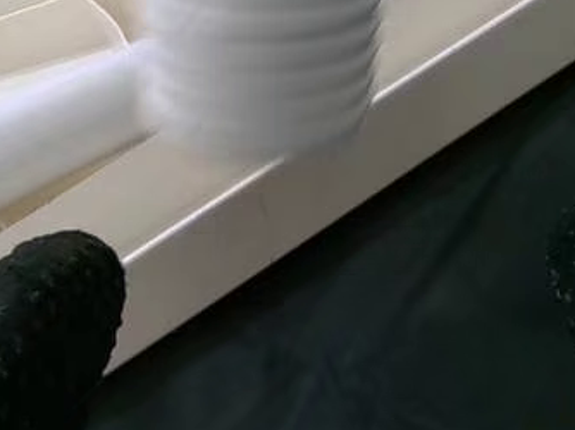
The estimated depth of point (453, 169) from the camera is 24 cm.
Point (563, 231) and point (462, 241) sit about 12 cm from each other.
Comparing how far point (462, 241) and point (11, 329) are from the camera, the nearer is point (11, 329).
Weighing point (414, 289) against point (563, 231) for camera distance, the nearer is point (563, 231).
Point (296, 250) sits 24 cm from the camera.
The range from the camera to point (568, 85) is 24 cm.
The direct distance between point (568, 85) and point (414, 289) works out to 10 cm.
